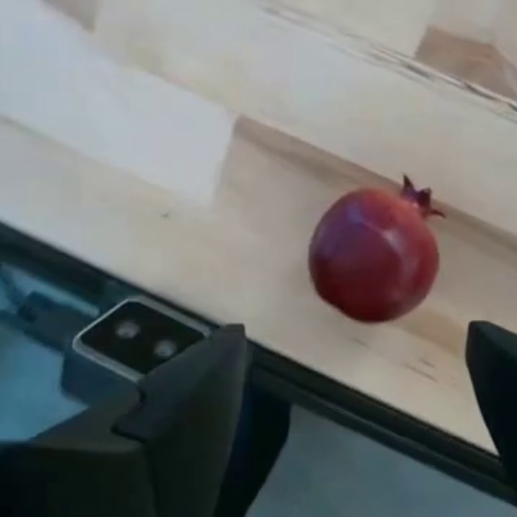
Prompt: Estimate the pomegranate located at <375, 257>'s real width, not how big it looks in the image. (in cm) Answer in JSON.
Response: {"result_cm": 4.5}

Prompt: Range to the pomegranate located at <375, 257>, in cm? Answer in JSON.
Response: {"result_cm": 15.5}

